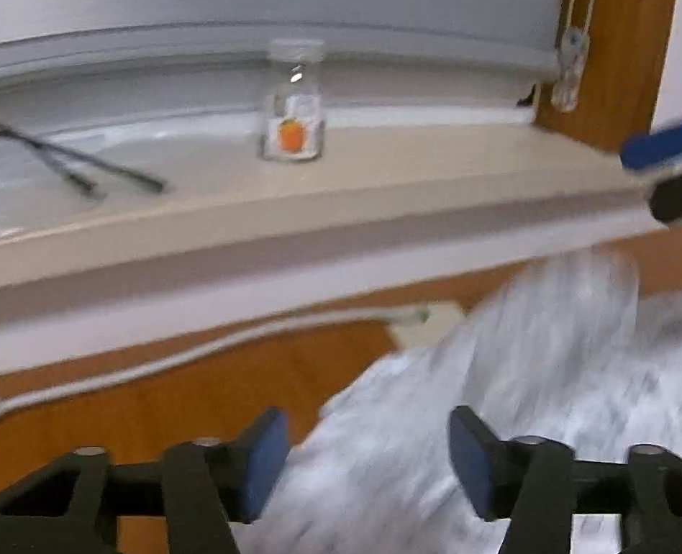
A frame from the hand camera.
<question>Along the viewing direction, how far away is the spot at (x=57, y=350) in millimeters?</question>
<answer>339 mm.</answer>
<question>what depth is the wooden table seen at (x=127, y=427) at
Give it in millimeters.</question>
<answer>300 mm.</answer>
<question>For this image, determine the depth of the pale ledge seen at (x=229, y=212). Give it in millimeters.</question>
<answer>317 mm.</answer>
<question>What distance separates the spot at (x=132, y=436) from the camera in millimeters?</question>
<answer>294 mm.</answer>
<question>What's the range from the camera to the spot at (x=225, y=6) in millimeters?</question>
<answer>350 mm.</answer>
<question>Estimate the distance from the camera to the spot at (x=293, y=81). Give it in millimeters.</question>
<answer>361 mm.</answer>
